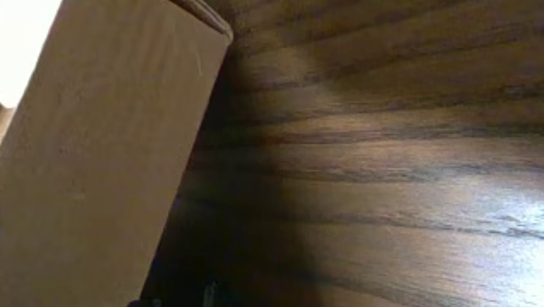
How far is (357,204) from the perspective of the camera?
0.118 meters

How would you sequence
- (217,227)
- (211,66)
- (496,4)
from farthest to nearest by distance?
(217,227)
(211,66)
(496,4)

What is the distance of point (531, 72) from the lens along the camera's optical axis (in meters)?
0.084

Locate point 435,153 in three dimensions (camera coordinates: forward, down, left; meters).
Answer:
(0.100, 0.000, -0.026)

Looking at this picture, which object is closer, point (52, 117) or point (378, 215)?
point (52, 117)

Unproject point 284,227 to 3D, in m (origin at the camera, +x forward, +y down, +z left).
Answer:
(0.139, 0.018, -0.002)

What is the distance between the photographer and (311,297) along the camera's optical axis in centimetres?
14.3

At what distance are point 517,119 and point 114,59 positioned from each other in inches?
2.55

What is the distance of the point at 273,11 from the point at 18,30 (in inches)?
3.54

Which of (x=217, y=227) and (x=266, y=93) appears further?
(x=217, y=227)

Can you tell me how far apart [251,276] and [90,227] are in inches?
2.77

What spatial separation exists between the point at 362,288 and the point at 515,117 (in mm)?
55

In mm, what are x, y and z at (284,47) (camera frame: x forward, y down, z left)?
(114, -22, -2)

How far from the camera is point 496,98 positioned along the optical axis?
0.291ft

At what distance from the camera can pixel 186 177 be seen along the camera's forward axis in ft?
0.540

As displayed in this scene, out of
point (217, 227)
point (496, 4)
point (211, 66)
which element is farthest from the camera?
point (217, 227)

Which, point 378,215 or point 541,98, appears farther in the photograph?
point 378,215

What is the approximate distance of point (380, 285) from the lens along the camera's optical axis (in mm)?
123

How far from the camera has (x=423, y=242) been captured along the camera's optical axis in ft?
0.361

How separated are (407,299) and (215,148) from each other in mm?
58

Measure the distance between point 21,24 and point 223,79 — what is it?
2.67 inches

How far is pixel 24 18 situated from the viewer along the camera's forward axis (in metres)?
0.147

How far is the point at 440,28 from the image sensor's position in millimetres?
90
